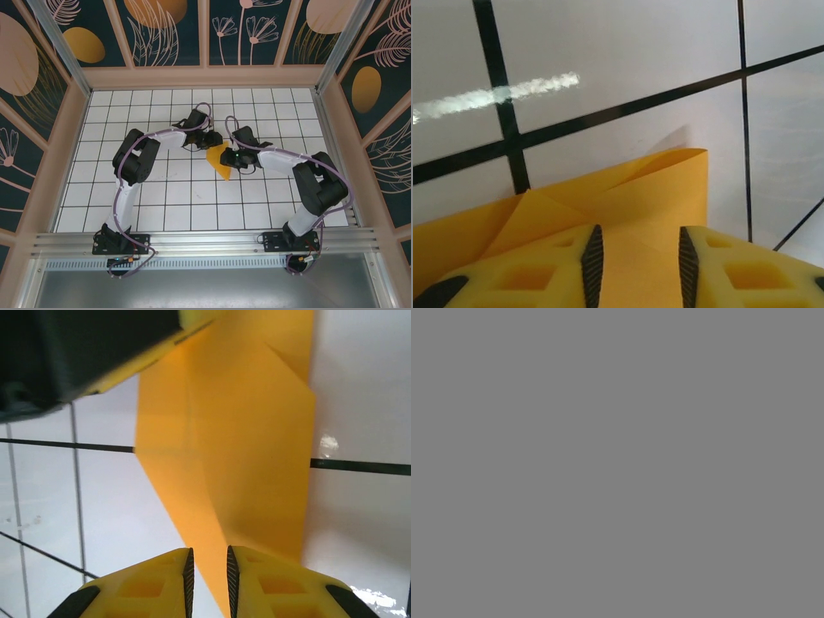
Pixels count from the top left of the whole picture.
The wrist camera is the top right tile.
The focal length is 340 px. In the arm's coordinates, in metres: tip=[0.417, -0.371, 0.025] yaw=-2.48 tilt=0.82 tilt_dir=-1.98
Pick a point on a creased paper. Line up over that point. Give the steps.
Creased paper: pixel (646, 193)
Spot straight below the gripper: (615, 229)
Offset right in the picture ~ 0.012 m
Offset up in the picture ~ 0.009 m
Picture right, in the arm's axes = (cos(yaw), sin(yaw)) = (cos(-2.48), sin(-2.48)) = (-0.789, -0.614)
Picture up, in the arm's axes = (-sin(yaw), cos(yaw)) = (0.614, -0.789)
Move = offset right * picture right + offset up * picture up = 0.012 * (-0.789, -0.614) + 0.009 * (0.614, -0.789) = (-0.004, -0.014) m
New position = tip + move = (0.417, -0.371) + (-0.004, -0.014) = (0.413, -0.385) m
Distance to move = sqrt((-0.004)**2 + (-0.014)**2) = 0.015 m
Lined up before the move (within 0.02 m)? 0.015 < 0.02, so yes
